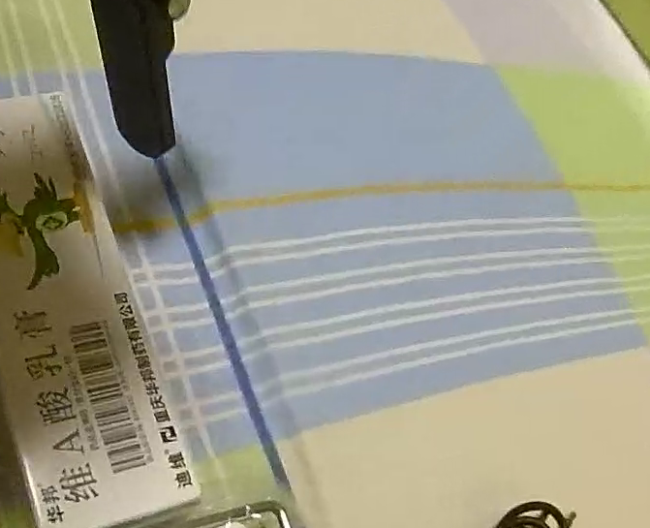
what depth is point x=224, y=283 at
Around 20.4 cm
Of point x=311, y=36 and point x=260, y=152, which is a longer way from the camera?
Point x=311, y=36
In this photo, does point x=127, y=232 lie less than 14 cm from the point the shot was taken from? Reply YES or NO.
NO
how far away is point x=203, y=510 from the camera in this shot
Around 16.7 cm
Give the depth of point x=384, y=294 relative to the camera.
Around 22.6 cm
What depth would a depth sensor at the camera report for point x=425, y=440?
Around 20.5 cm
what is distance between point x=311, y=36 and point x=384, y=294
Around 11.6 cm
